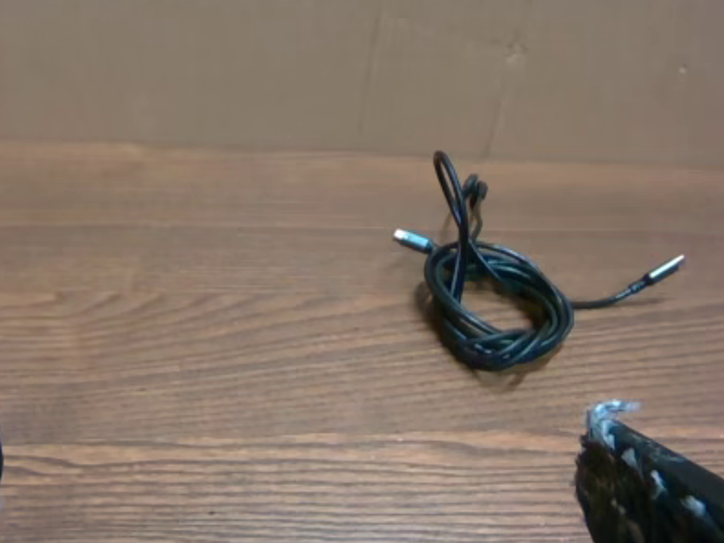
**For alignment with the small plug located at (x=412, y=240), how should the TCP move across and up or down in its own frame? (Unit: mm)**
The alignment correction needed for the small plug located at (x=412, y=240) in the gripper frame is 91 millimeters right and 144 millimeters down.

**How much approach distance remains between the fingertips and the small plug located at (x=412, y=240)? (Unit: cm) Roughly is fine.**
35 centimeters or so.

